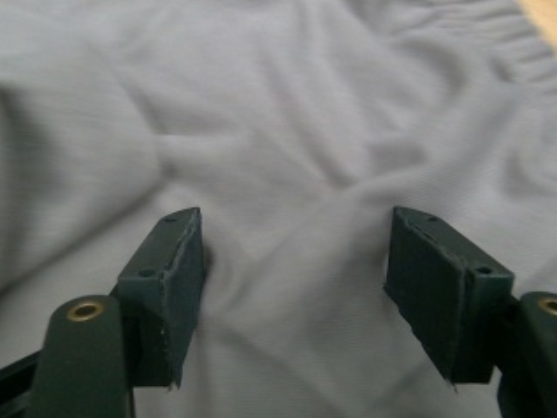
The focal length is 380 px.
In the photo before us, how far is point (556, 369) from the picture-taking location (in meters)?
0.055

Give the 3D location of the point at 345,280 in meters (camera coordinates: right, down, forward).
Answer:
(0.020, 0.021, 0.113)

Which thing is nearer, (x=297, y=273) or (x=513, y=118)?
(x=297, y=273)

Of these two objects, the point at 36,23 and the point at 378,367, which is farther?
the point at 36,23

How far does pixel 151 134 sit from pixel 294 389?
0.299 feet

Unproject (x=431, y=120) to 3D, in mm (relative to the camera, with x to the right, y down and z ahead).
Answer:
(60, -35, 151)

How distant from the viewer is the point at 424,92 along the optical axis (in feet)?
0.522

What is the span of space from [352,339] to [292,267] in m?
0.026

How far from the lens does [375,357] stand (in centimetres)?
10.5

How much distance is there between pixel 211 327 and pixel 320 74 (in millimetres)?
106

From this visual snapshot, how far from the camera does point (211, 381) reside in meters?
0.094

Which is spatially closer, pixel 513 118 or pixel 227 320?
pixel 227 320

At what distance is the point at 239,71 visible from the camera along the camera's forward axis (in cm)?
14.5

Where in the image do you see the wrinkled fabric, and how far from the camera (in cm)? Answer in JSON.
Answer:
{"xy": [245, 104], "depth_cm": 13.9}

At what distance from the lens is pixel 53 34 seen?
0.456 ft

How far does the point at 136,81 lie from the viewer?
13.6cm

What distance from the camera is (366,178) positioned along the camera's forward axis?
13.2 centimetres

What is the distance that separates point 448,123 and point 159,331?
0.437ft
